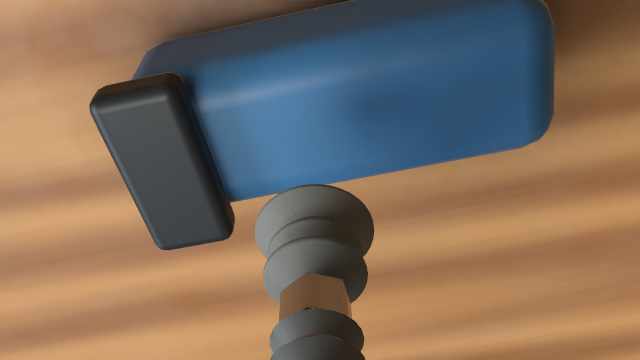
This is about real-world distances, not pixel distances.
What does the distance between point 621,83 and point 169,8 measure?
6.45 inches

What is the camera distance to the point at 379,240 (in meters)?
0.259

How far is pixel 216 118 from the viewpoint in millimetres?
172

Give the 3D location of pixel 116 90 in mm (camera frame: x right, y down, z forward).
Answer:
(-55, -24, 160)

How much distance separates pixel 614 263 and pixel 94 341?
0.821 feet

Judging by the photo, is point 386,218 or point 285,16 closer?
point 285,16

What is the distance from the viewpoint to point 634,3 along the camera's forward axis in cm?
20.1

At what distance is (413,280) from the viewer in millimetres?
274

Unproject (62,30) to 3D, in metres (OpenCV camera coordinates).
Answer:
(-0.088, -0.051, 0.202)

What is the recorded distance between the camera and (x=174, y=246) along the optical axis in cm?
18.7

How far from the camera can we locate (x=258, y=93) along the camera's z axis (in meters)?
0.168

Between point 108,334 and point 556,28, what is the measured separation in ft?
0.790

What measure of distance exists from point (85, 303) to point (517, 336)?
21.1cm

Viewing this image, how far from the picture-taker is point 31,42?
8.05 inches

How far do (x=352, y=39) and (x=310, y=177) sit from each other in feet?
0.147

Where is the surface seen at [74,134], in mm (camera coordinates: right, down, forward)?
(-93, -17, 226)

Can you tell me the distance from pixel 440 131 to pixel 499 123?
1.7 centimetres

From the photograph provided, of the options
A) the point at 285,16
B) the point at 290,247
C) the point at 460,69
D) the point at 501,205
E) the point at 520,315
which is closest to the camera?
the point at 290,247

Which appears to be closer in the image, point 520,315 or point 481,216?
point 481,216

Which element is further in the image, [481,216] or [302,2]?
[481,216]

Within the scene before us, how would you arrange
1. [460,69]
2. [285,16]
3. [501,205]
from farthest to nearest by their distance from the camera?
[501,205], [285,16], [460,69]

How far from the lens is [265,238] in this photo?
122 millimetres

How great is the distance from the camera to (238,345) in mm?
297
